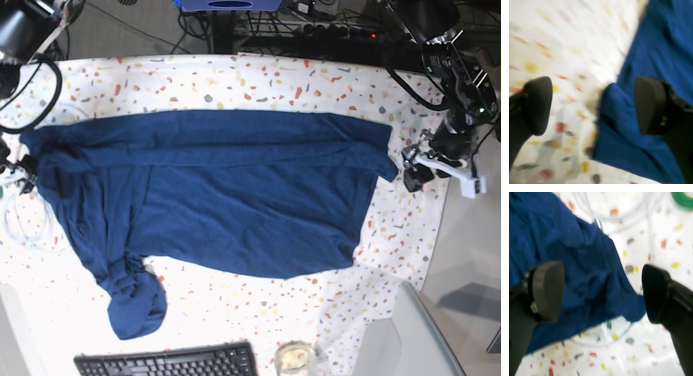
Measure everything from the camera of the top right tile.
Q: Guess how far the t-shirt at (685,64) is from the lens. Use mm. Use a full sentence.
A: The camera sees the t-shirt at (685,64) at a depth of 240 mm.
Q: Guess how far point (621,47) is from the lens. Use mm. Use a full sentence.
A: The camera sees point (621,47) at a depth of 212 mm.
Q: Guess how far point (630,95) is from the lens. Use mm. Use a full sentence.
A: The camera sees point (630,95) at a depth of 208 mm.
